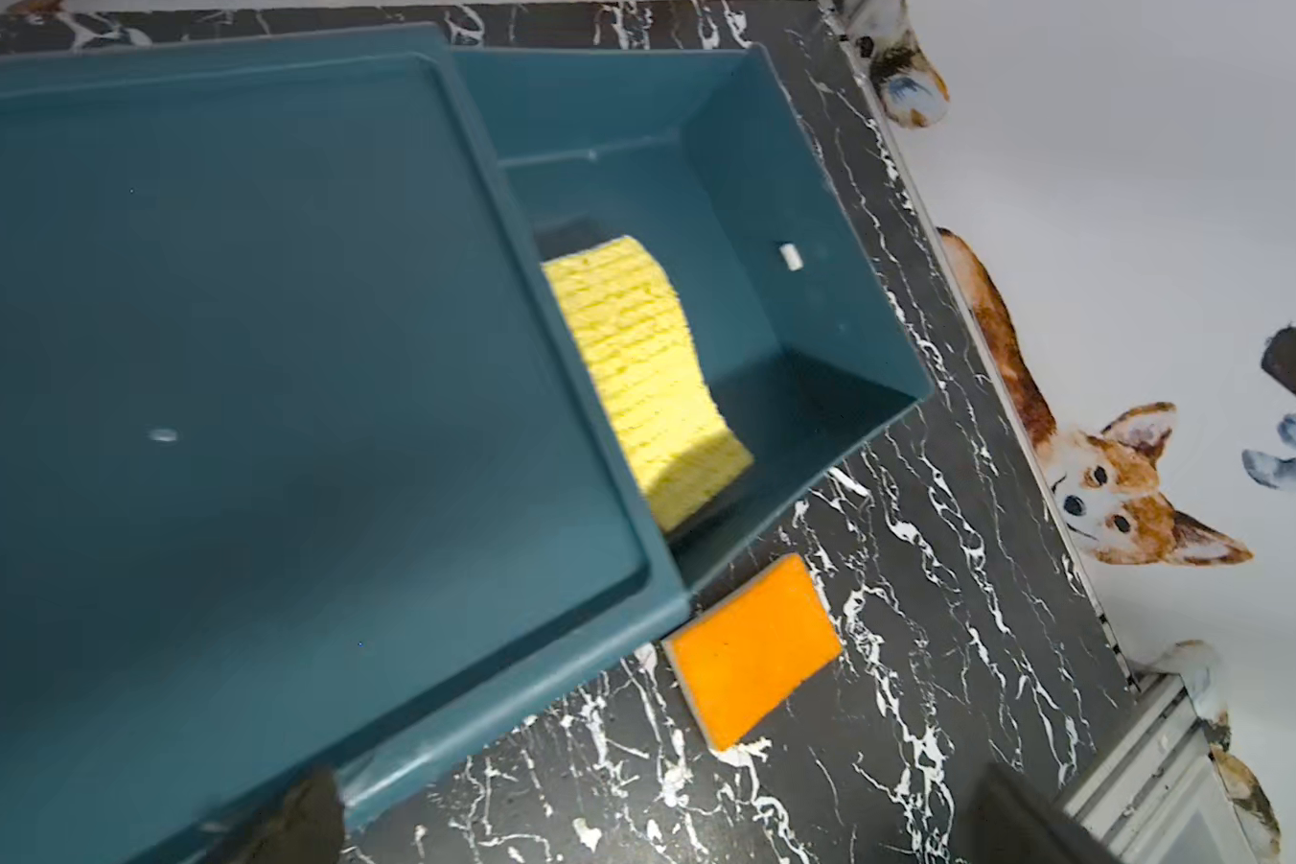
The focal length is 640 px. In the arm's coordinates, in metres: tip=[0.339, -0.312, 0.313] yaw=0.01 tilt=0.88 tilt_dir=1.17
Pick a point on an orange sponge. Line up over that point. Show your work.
Orange sponge: at (742, 657)
Where the gripper would land: (530, 742)
Gap right in the image ≈ 0.186 m
Gap up in the image ≈ 0.018 m
Image right, in the arm's axes = (cos(yaw), sin(yaw)) = (cos(0.01), sin(0.01)) = (1.000, 0.010)
Image up, in the arm's axes = (-sin(yaw), cos(yaw)) = (-0.010, 1.000)
Move = gap right × image right + gap up × image up = 0.186 × (1.000, 0.010) + 0.018 × (-0.010, 1.000) = (0.186, 0.020) m
Goal = tip + move = (0.339, -0.312) + (0.186, 0.020) = (0.525, -0.292) m
Length of the move = √(0.186² + 0.020²) = 0.187 m
Lined up already (within 0.02 m)? 0.187 ≥ 0.02, so no
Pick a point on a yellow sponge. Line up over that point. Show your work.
Yellow sponge: at (614, 293)
Where the gripper would land: (530, 742)
Gap right in the image ≈ 0.038 m
Gap up in the image ≈ 0.151 m
Image right, in the arm's axes = (cos(yaw), sin(yaw)) = (cos(0.01), sin(0.01)) = (1.000, 0.010)
Image up, in the arm's axes = (-sin(yaw), cos(yaw)) = (-0.010, 1.000)
Move = gap right × image right + gap up × image up = 0.038 × (1.000, 0.010) + 0.151 × (-0.010, 1.000) = (0.036, 0.151) m
Goal = tip + move = (0.339, -0.312) + (0.036, 0.151) = (0.375, -0.161) m
Length of the move = √(0.036² + 0.151²) = 0.155 m
Lined up already (within 0.02 m)? 0.155 ≥ 0.02, so no
